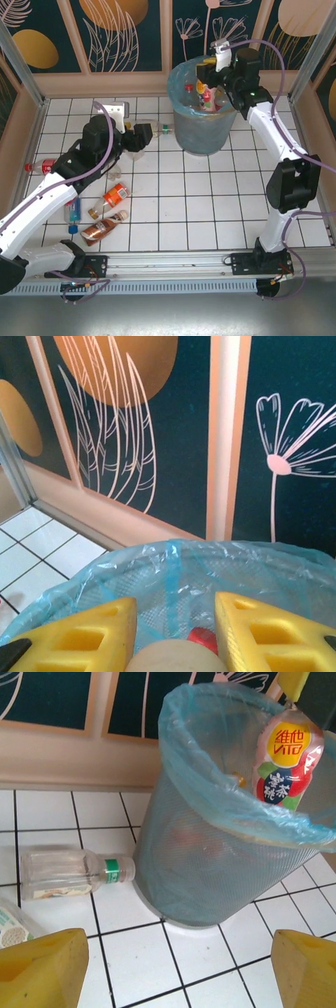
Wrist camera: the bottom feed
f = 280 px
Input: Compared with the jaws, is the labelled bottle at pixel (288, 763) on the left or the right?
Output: Looks like right.
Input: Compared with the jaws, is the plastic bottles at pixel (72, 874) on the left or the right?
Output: Looks like left.
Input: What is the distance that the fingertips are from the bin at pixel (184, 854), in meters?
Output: I estimate 0.23 m.
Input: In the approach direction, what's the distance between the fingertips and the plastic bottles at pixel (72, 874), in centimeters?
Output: Looks like 25 cm.
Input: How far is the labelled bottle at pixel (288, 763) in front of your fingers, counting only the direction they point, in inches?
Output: Around 8 in forward.
